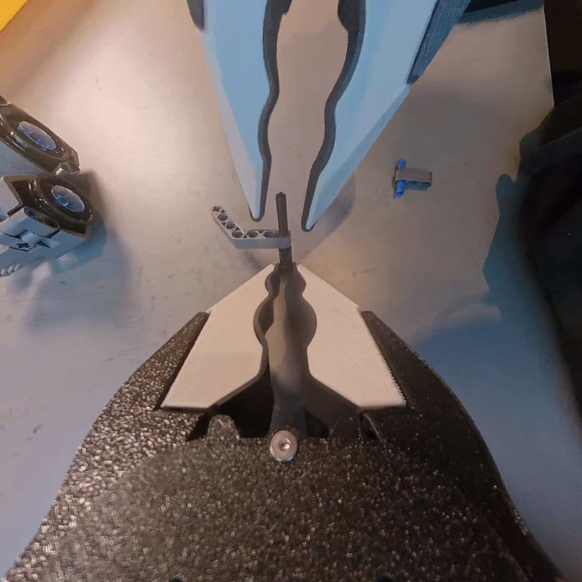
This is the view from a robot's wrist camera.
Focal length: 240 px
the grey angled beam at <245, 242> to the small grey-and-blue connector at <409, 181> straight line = 11.6 centimeters
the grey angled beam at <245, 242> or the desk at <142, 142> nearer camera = the grey angled beam
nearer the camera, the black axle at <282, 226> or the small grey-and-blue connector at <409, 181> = the black axle
